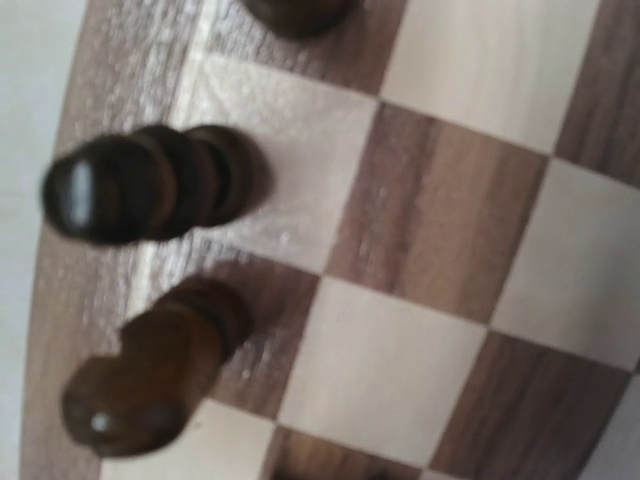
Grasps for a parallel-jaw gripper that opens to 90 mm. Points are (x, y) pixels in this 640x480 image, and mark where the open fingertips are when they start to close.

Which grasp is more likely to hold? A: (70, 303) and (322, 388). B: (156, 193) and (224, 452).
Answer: A

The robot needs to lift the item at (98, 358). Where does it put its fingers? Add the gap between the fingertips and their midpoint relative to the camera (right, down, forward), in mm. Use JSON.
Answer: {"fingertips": [[75, 345], [328, 314]], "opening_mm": 46, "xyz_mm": [-20, 15, 81]}

